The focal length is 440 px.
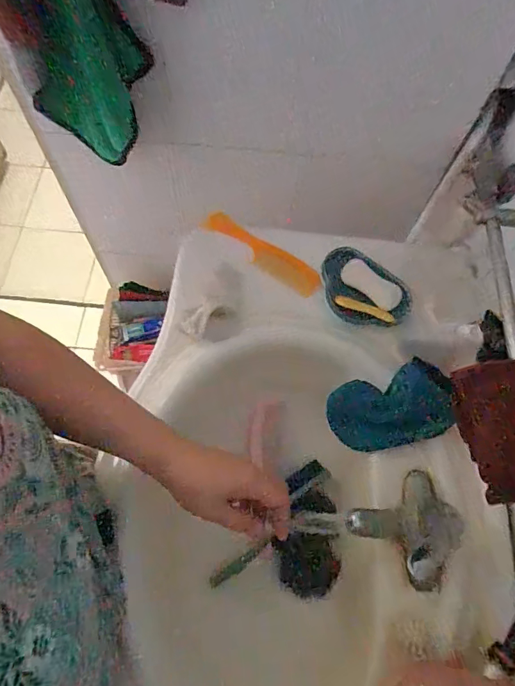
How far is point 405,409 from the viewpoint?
53.1cm

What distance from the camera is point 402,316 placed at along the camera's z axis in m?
0.58

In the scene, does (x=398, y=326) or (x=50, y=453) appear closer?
(x=50, y=453)

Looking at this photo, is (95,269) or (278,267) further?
(95,269)

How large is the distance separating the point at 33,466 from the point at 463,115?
634 millimetres

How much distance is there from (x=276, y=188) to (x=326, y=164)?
3.69 inches

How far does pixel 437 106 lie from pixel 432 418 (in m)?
0.40

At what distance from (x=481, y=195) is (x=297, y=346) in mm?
334

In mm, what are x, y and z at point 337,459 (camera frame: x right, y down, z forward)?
(112, 164, 623)

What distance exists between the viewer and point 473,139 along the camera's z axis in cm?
58.2

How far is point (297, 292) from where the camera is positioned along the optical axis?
2.042 ft

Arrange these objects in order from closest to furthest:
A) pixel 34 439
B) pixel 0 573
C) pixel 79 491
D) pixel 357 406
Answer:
pixel 0 573, pixel 34 439, pixel 79 491, pixel 357 406

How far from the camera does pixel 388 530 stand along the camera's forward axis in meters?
0.47

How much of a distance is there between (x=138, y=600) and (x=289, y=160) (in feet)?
2.07

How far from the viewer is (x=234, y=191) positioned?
75.4 cm

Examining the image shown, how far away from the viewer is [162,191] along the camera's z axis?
75.7 centimetres

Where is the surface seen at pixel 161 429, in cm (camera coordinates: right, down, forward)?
(-8.8, 7.9, 40.5)

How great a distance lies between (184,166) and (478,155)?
1.392 feet

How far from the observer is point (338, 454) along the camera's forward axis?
24.52 inches

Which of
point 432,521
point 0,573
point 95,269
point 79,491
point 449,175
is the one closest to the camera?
point 0,573

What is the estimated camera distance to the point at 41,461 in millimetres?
325

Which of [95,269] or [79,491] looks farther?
[95,269]

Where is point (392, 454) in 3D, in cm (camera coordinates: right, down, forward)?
(18.7, 15.4, 61.2)
